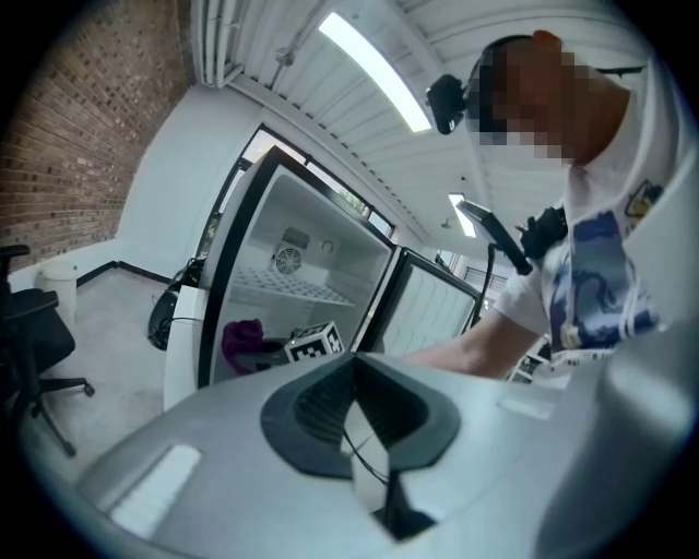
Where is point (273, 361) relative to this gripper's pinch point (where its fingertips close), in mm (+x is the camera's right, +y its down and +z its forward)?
(-145, 98, 138)

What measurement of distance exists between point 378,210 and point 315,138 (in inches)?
77.27

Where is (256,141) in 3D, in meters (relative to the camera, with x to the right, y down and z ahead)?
(-1.360, -1.870, 1.741)

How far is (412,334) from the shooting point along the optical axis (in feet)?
1.571

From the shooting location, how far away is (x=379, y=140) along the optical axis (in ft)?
5.932

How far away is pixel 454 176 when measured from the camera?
71.20 inches

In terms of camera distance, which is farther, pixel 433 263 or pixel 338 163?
pixel 338 163

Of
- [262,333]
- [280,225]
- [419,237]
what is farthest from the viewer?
[419,237]

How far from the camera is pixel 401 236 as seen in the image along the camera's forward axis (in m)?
3.814

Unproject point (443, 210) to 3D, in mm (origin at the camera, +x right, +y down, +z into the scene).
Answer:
(1691, -1193, 2727)

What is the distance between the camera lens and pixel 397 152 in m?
1.901

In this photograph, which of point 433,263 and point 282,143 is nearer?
point 433,263

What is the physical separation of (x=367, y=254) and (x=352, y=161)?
2.580m

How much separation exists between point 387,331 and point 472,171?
197.8 cm

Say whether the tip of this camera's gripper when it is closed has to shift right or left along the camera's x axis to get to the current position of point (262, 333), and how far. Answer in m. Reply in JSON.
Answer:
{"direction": "left", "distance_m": 0.182}

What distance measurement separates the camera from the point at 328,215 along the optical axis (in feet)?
1.065

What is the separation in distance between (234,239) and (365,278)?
34.7 centimetres

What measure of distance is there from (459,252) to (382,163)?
2682 mm

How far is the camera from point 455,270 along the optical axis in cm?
381.6

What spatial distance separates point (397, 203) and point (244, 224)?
3.535 metres

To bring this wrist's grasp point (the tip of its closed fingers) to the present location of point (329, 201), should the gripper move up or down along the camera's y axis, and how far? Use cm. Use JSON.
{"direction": "up", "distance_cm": 17.6}

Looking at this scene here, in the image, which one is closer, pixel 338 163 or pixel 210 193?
pixel 210 193

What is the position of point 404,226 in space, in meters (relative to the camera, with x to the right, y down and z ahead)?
(1.244, -1.150, 3.788)

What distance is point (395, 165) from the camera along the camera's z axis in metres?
2.185

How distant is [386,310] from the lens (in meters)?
0.418

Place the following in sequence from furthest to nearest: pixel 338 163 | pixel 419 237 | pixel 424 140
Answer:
pixel 419 237 → pixel 338 163 → pixel 424 140

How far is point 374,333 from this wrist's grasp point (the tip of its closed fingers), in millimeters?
335
